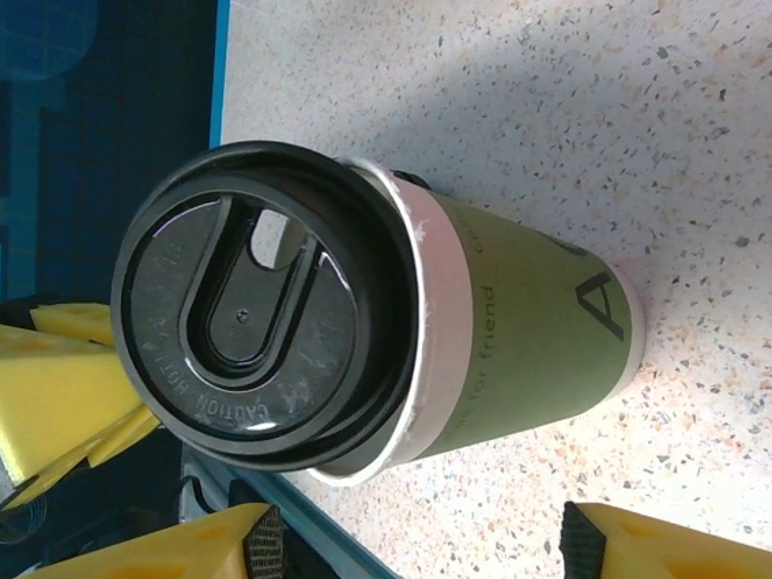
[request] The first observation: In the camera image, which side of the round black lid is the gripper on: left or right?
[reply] Right.
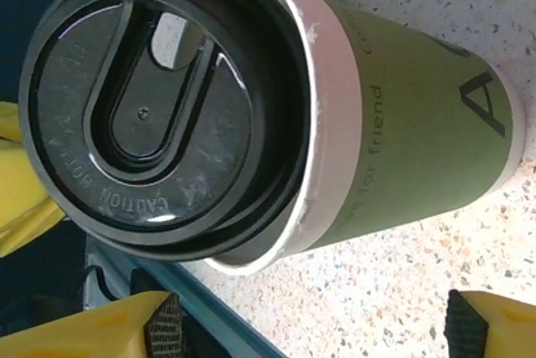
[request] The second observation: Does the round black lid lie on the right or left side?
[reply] Left.
